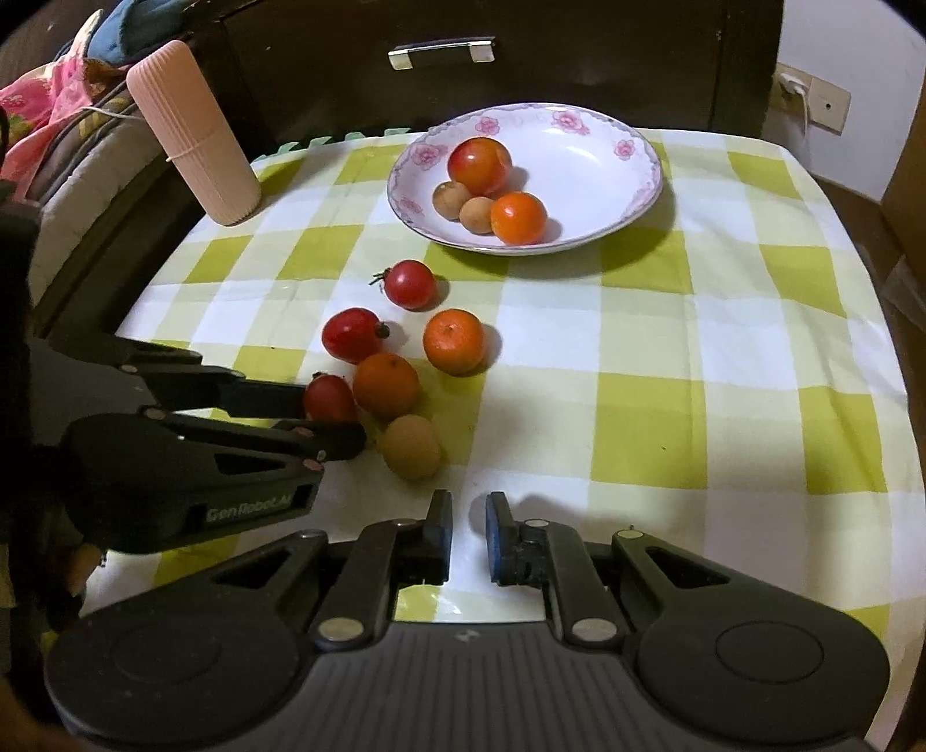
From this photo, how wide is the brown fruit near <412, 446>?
Looks like 2.8 cm.
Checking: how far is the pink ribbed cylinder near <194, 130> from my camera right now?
Looks like 24.1 cm.
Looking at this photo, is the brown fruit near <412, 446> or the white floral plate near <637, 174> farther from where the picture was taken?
The farther one is the white floral plate.
